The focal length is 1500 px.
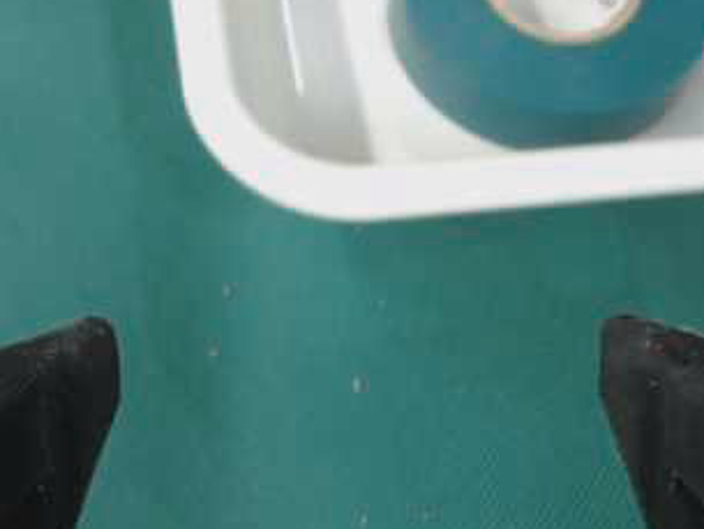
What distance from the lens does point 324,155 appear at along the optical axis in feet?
1.062

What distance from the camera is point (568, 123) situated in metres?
0.317

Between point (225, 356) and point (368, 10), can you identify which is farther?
point (368, 10)

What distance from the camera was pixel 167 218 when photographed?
1.035ft

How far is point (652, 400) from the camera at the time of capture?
14.1cm

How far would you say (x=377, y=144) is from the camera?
326mm

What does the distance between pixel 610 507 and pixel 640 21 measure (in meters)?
0.105

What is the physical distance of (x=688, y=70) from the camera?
32.2 centimetres

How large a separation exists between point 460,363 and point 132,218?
0.075 meters

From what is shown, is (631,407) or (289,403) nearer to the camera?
(631,407)

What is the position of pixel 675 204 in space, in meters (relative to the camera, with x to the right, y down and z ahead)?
(0.071, -0.013, 0.331)

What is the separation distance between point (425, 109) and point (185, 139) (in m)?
0.053

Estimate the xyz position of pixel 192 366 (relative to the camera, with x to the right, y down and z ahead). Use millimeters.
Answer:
(-32, 20, 301)

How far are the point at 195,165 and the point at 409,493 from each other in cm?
8.5

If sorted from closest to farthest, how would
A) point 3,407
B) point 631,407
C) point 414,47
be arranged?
point 3,407, point 631,407, point 414,47

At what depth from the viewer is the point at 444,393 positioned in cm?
30.4

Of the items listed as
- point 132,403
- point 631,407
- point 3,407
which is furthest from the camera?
point 132,403

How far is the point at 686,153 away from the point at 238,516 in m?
0.110

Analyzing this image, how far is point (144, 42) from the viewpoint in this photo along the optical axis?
1.097 ft

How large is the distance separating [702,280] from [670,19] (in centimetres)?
5.7

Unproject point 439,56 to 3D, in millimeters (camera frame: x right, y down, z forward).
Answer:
(19, -44, 318)

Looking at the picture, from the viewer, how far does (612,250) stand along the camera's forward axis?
32.4 centimetres

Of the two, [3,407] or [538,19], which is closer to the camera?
[3,407]
